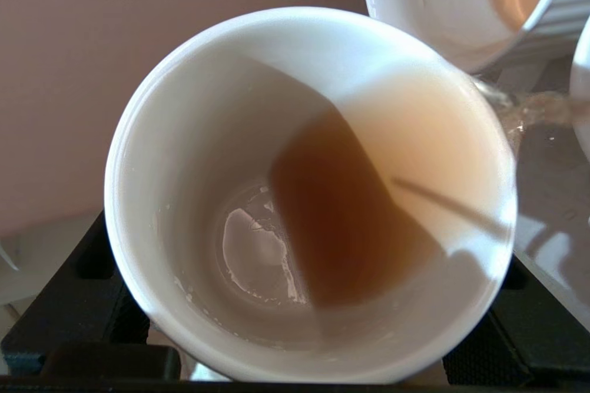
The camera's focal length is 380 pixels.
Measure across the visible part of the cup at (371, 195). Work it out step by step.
True size ≈ 8.0 cm
Edge pixels: (105, 192), (516, 197)
Size in the image = √((516 - 105)² + (197 - 192)²) = 411 px
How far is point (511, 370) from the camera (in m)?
0.070
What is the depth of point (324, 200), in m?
0.134
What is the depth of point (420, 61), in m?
0.085
